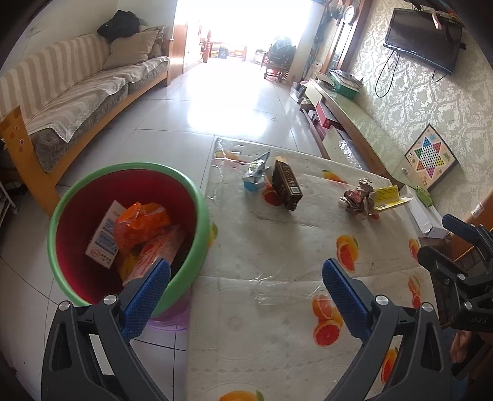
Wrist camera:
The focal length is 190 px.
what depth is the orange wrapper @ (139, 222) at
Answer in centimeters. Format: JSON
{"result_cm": 24.6}
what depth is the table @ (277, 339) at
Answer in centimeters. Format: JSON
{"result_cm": 18.4}
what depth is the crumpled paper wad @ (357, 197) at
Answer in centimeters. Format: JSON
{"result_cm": 30.9}
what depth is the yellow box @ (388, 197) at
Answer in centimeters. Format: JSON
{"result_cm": 34.4}
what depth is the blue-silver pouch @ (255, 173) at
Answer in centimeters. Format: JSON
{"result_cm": 30.5}
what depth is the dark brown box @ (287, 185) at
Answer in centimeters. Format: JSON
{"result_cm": 28.2}
